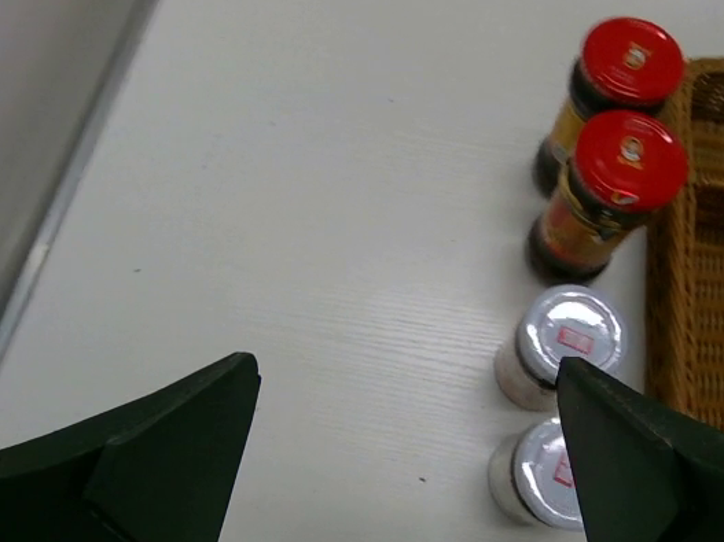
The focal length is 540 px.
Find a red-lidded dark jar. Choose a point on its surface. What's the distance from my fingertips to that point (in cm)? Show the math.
Where the fingertips would meet: pixel (404, 367), depth: about 14.9 cm
Red-lidded dark jar: pixel (628, 67), depth: about 32.8 cm
Ahead = object depth - fingertip depth = 32.8 - 14.9 = 17.9 cm
Right of the fingertips: about 13.1 cm
Down from the fingertips: about -16.4 cm
Total distance = sqrt(ahead^2 + right^2 + down^2) = sqrt(17.9^2 + 13.1^2 + (-16.4)^2) = 27.6 cm
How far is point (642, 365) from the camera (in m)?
0.404
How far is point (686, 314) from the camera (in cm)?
35.5
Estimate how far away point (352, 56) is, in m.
0.485
